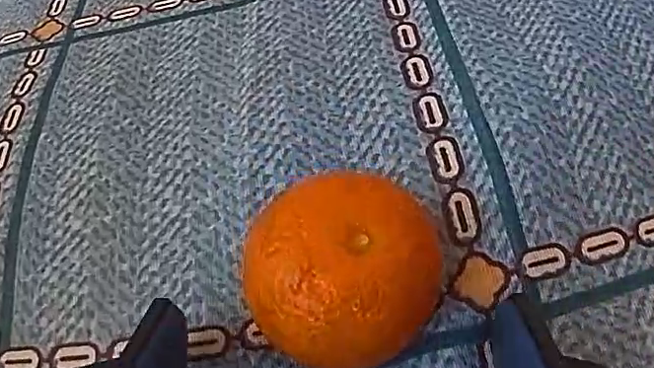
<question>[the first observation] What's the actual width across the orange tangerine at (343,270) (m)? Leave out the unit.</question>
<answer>0.040</answer>
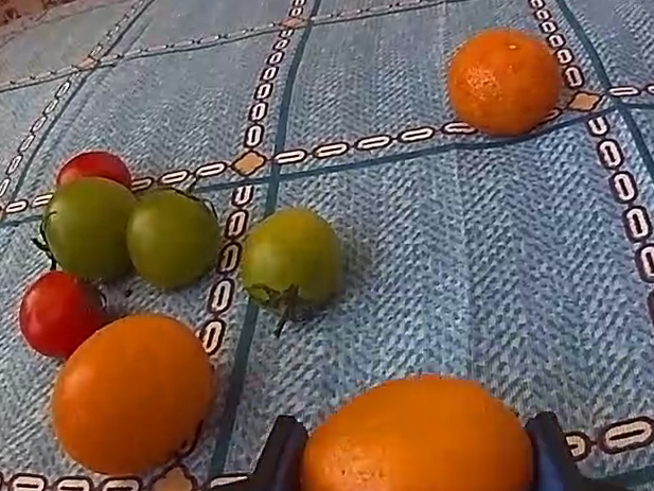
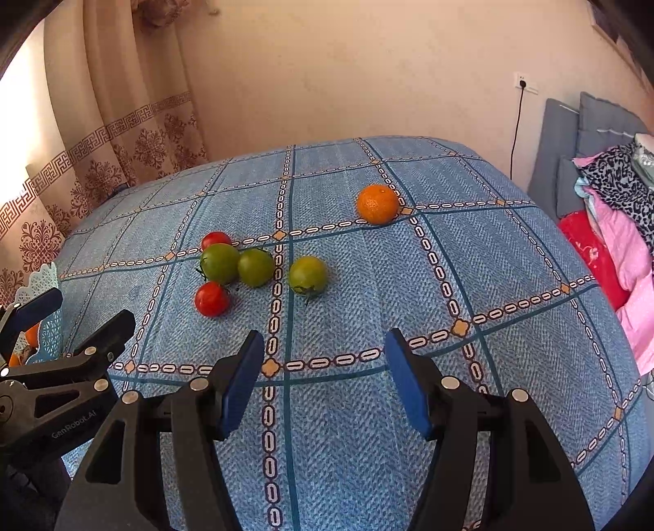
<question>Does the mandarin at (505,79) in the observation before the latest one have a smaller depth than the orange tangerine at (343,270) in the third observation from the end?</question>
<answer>No</answer>
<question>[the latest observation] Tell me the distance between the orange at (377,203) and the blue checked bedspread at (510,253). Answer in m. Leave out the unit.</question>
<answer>0.132</answer>
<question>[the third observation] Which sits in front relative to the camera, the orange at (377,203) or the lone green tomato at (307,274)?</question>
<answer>lone green tomato</answer>
